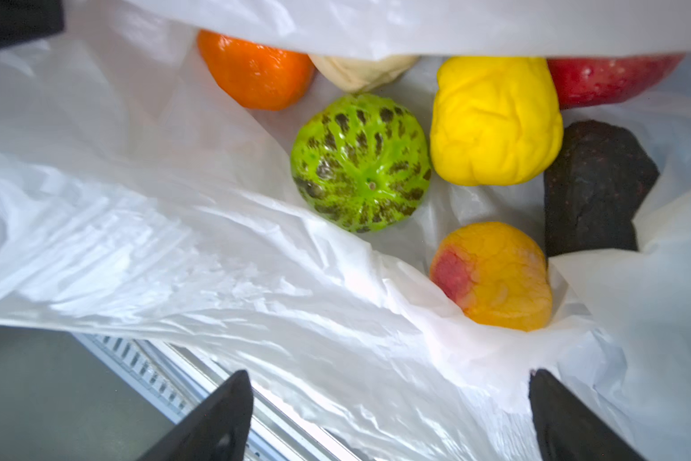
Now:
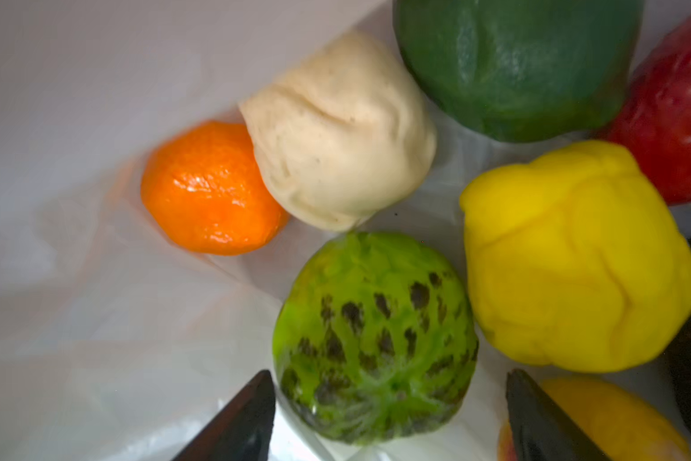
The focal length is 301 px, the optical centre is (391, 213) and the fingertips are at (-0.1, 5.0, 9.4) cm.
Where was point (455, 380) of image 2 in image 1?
[408, 179]
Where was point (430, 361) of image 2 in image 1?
[392, 161]
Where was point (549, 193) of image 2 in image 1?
[493, 63]
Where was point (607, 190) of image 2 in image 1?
[526, 66]
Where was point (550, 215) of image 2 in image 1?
[491, 75]
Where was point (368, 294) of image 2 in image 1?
[352, 110]
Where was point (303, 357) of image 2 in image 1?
[310, 149]
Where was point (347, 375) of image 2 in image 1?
[337, 159]
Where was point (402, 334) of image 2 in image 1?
[373, 136]
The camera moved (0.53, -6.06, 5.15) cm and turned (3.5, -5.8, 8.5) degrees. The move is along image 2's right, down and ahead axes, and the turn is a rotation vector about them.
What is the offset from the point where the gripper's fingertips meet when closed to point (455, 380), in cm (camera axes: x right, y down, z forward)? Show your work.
In image 1: (408, 179)
Lens distortion: small
Corrected for the turn = (408, 179) rotated by (-3.5, 5.8, -8.5) degrees = (435, 193)
Parallax in y = 193 - 380 = -187 px
Pixels from centre = 193 - 213 = -20 px
Depth = (focal length × move down - pixels from centre × move ahead) / parallax = (301 × (-6.06) - (-20) × 5.15) / (-187) = (-1824.06 - (-103)) / (-187) = -1721.06 / (-187) = 9.2 cm
Right of the camera ≈ 2.0 cm
Down from the camera ≈ 4.8 cm
Offset = (right, down, depth) - fingertips = (2.0, 4.8, 9.2) - (-0.1, 5.0, 9.4) = (2.1, -0.2, -0.2) cm
Between the fingers? maybe
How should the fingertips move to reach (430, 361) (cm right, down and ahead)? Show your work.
In image 1: (392, 161)
Lens distortion: small, but non-square pixels can throw off triangulation
Depth ≈ 9.7 cm
Right of the camera ≈ 1.3 cm
Down from the camera ≈ 4.5 cm
Offset = (right, down, depth) - fingertips = (1.3, 4.5, 9.7) - (-0.1, 5.0, 9.4) = (1.4, -0.5, 0.3) cm
Between the fingers? yes
